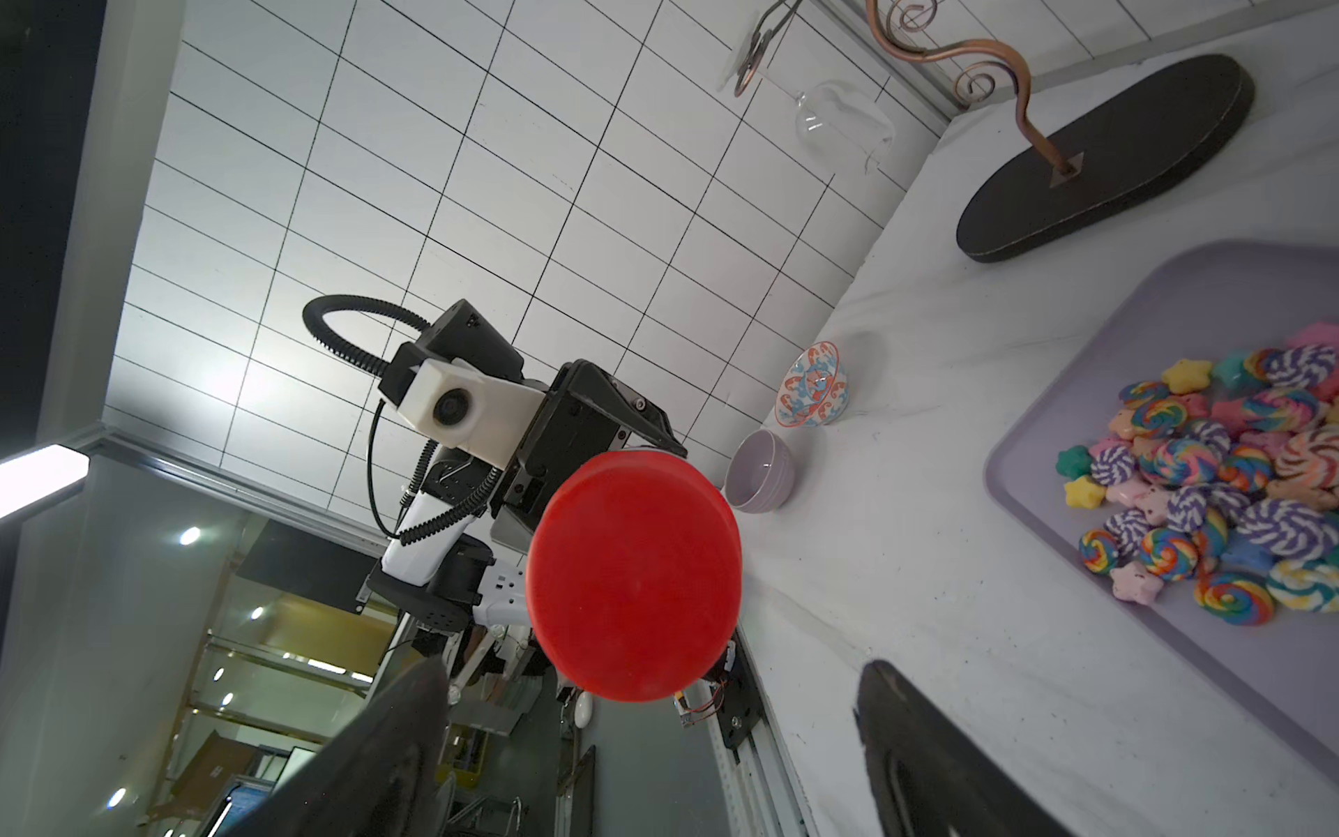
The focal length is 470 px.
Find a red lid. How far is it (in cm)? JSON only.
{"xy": [634, 570], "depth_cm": 12.9}
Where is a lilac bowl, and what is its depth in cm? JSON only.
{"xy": [764, 489], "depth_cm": 61.6}
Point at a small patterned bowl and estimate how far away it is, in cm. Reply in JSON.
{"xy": [811, 408], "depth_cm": 65.6}
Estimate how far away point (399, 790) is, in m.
0.078
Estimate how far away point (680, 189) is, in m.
0.714
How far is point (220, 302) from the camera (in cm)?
68.5
